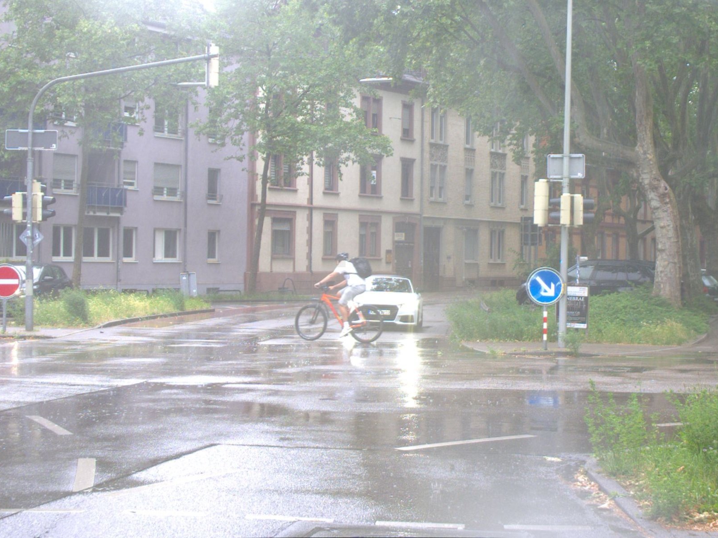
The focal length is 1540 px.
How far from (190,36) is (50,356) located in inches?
1585

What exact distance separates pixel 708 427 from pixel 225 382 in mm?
8349

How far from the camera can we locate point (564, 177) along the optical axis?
1156 inches

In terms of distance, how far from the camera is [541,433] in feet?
88.7

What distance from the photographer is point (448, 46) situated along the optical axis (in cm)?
4873

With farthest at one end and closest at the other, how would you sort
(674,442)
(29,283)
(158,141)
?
(158,141)
(29,283)
(674,442)

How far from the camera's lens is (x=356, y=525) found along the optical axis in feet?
28.4

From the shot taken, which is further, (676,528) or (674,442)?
(674,442)

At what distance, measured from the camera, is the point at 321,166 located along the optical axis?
76.5 meters

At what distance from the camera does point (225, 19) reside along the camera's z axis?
5618cm

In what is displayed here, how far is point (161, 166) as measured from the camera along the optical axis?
217ft

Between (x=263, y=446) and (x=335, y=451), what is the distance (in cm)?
61

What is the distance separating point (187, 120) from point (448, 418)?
30.4m

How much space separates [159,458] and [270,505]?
7.29ft

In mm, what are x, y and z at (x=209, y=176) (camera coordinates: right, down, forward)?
(-6718, -4122, 69117)

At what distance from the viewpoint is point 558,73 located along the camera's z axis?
4249 centimetres

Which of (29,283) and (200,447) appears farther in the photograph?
(29,283)

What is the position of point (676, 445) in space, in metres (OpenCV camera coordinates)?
(2.14, 1.18, 10.36)

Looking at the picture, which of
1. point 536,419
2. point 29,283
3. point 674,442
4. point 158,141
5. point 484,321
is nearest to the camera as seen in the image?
point 674,442

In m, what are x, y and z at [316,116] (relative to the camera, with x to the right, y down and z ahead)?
(-2.12, -7.51, 76.06)

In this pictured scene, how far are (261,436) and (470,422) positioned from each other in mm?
14974

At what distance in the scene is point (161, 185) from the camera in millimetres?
66262

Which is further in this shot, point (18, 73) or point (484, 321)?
point (18, 73)
